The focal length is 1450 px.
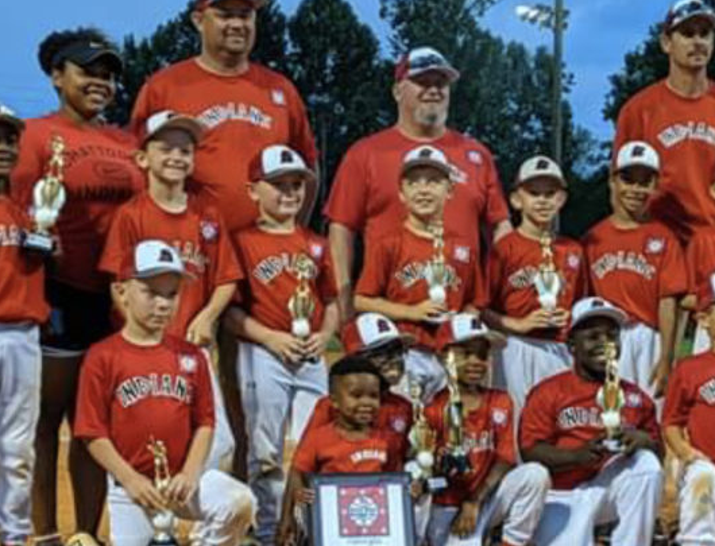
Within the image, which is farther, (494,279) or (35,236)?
(494,279)

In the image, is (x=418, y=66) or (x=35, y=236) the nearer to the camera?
(x=35, y=236)

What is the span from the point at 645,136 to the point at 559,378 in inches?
66.7

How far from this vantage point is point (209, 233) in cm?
658

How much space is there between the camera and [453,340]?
6506 mm

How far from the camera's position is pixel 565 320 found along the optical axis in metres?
6.99

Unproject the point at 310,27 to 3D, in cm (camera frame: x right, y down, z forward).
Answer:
(-176, -929, 5509)

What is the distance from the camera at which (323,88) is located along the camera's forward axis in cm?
5425

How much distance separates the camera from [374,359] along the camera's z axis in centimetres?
644

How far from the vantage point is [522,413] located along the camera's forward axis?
6.77m

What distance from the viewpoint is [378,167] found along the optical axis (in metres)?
7.25

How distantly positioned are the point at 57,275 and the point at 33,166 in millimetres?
512

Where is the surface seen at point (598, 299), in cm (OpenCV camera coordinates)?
(110, 12, 663)

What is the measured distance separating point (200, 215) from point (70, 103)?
87cm

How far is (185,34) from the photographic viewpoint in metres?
52.4

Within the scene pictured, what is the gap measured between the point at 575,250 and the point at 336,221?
1.21 m

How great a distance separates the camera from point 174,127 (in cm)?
648

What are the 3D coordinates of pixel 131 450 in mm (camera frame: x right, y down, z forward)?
(-939, 740, 6037)

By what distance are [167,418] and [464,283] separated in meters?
1.71

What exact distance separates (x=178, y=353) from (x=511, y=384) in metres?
1.86
